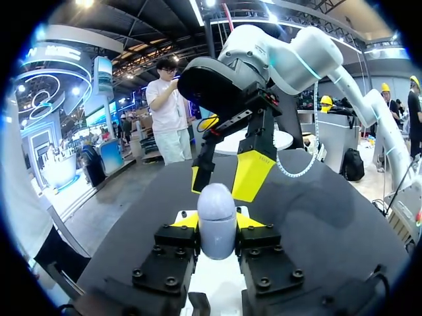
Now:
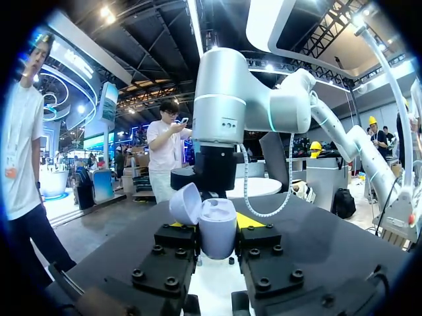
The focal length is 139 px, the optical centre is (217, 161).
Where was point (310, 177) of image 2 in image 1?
[320, 132]
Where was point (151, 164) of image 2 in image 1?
[154, 125]
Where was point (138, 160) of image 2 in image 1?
[143, 122]
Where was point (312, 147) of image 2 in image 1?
[322, 101]
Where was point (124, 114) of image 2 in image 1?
[123, 81]
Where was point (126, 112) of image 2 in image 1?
[125, 79]
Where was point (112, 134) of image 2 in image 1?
[113, 103]
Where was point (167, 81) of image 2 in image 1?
[163, 41]
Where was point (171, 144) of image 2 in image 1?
[173, 101]
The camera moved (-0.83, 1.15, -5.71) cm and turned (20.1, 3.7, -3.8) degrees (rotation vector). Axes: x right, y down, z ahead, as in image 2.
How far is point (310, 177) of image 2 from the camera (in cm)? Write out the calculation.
Match in image 1: (320, 132)
Lens distortion: too large to triangulate
Estimated depth ≈ 180.5 cm
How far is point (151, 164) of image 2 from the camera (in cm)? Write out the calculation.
Match in image 1: (154, 125)
Lens distortion: too large to triangulate
Estimated depth ≈ 125.6 cm
